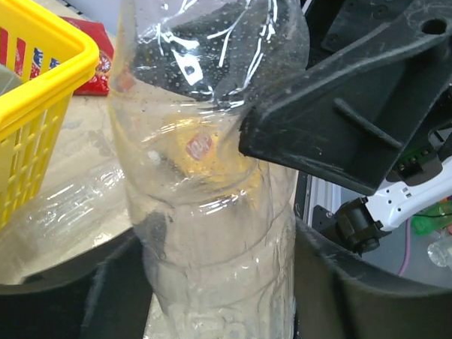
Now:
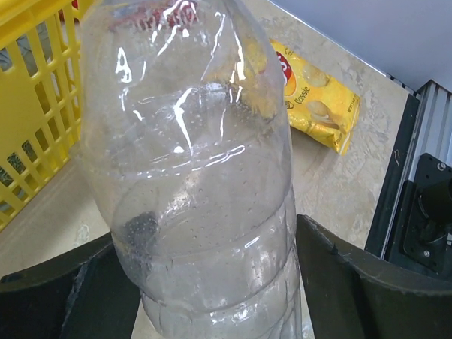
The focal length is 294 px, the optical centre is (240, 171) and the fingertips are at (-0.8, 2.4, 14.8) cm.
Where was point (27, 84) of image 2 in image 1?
[9, 154]
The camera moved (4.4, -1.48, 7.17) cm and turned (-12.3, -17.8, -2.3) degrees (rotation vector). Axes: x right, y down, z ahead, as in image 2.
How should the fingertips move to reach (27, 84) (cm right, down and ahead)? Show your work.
Same point in image 1: (9, 154)
Lens distortion: small
Corrected for the turn = (9, 154) rotated by (12.3, 17.8, 2.3) degrees = (128, 90)
Parallax in x = 128 − 27 = 101 px
Pixels from centre = 128 − 240 = -112 px
Depth = (focal length × move right − pixels from centre × move ahead) ÷ parallax = (294 × 4.4 − (-112) × 7.17) ÷ 101 = (1293.6 − (-803.04)) ÷ 101 = 2096.64 ÷ 101 = 20.8 cm
Right of the camera ≈ -15.4 cm
Down from the camera ≈ -6.3 cm
From the fingertips = (right, down, depth) − fingertips = (-15.4, -6.3, 20.8) − (-0.8, 2.4, 14.8) = (-14.6, -8.7, 6.0) cm
Between the fingers? no
